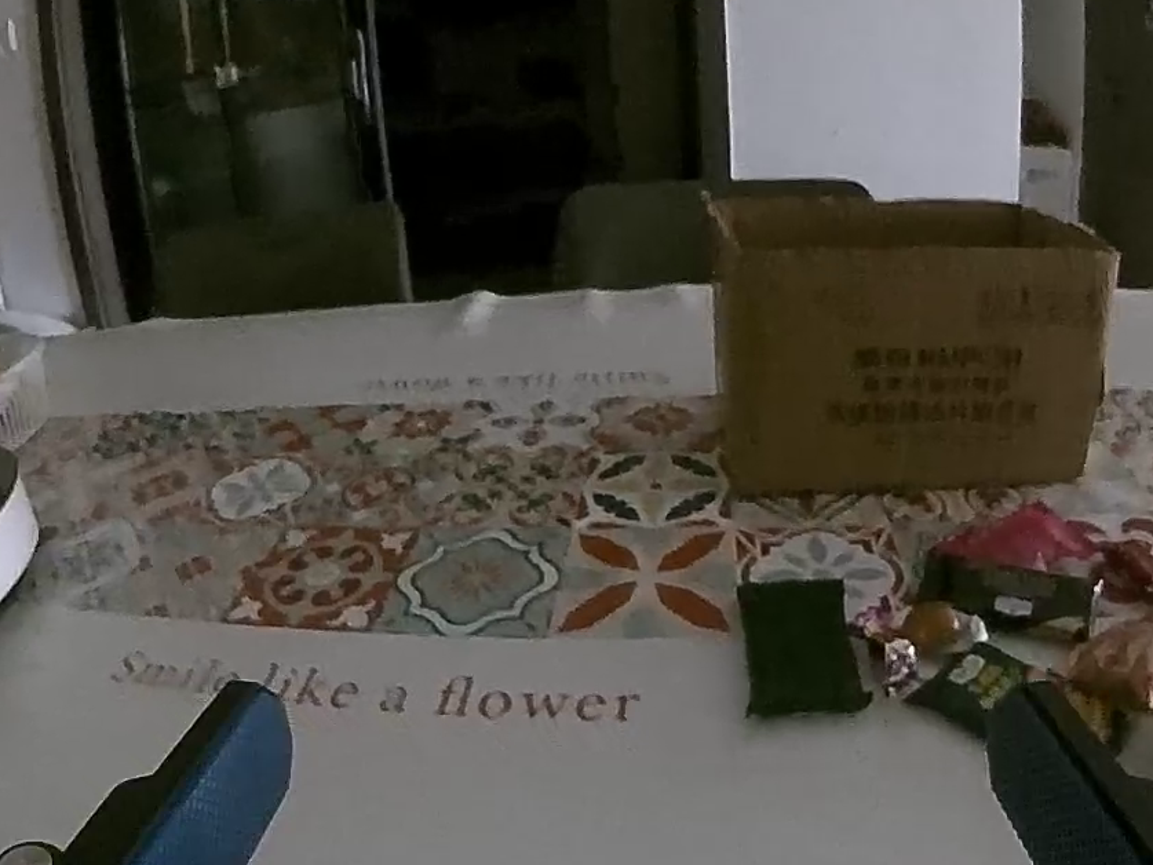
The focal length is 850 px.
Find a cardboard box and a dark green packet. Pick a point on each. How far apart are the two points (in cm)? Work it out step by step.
Cardboard box: pixel (897, 347), depth: about 45.2 cm
Dark green packet: pixel (798, 645), depth: about 36.9 cm
Gap across the image: about 16.1 cm
Depth gap = 45.2 - 36.9 = 8.3 cm
Straight-line distance = sqrt(gap across the image^2 + depth gap^2) = sqrt(16.1^2 + 8.3^2) = 18.1 cm
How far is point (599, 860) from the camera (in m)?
0.280
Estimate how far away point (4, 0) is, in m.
1.412
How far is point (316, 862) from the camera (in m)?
0.276
